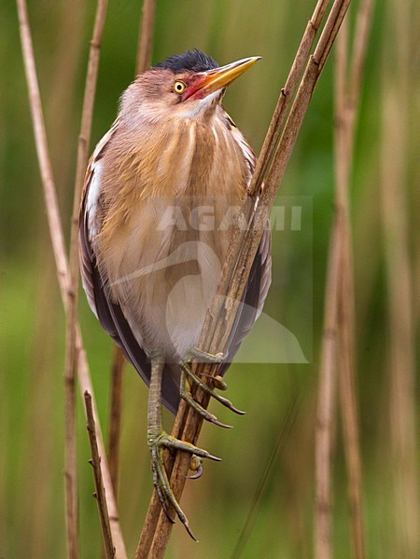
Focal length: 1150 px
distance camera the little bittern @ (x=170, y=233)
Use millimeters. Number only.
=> 598
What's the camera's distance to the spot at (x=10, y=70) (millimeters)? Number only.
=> 659
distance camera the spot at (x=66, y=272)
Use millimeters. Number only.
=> 594
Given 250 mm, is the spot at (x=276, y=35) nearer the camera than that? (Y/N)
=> N
